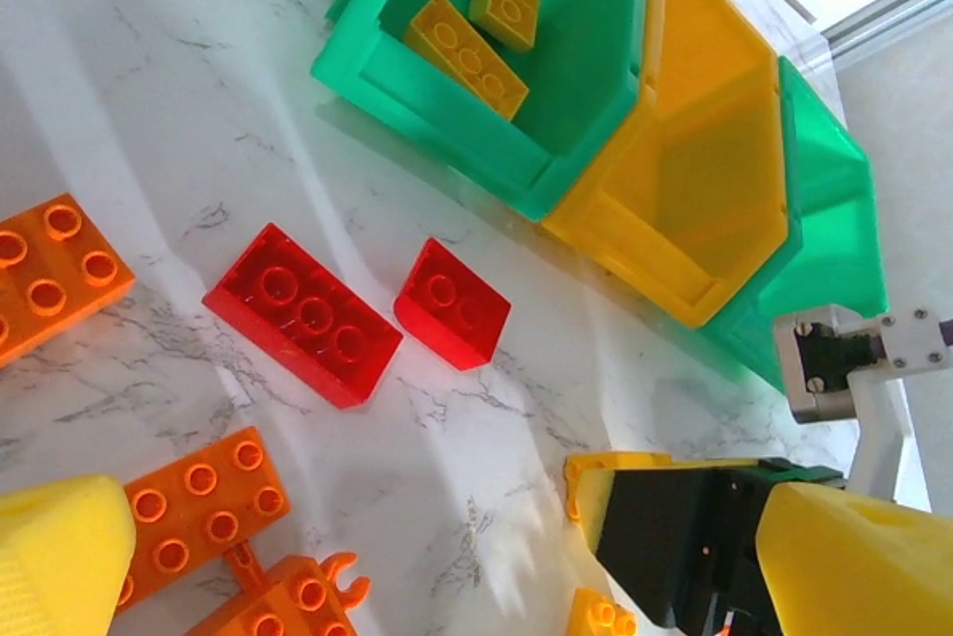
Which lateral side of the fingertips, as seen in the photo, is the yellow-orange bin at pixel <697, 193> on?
Right.

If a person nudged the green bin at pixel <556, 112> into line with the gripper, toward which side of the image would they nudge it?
Left.

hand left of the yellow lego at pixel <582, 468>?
Yes.

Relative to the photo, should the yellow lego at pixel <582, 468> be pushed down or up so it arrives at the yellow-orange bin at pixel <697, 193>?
Up.

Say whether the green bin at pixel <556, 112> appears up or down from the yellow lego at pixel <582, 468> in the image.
Up.

